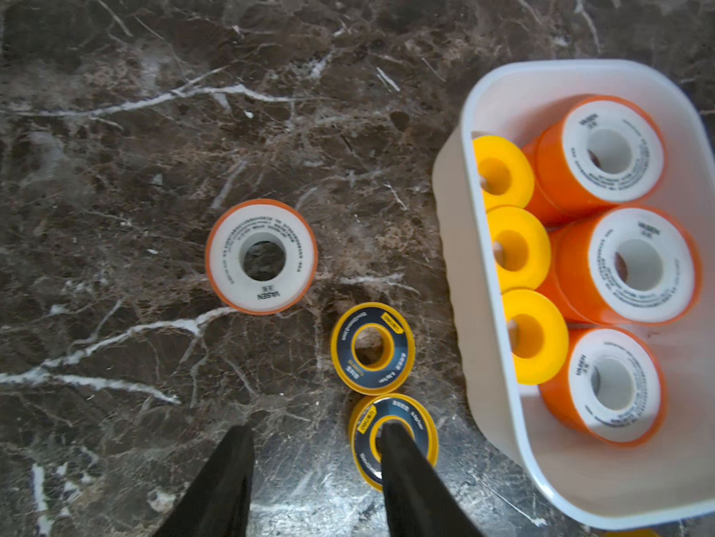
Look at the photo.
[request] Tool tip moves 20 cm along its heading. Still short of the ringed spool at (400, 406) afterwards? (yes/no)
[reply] no
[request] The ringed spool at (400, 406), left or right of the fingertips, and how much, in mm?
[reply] right 55 mm
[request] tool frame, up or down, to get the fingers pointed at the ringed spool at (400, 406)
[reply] down
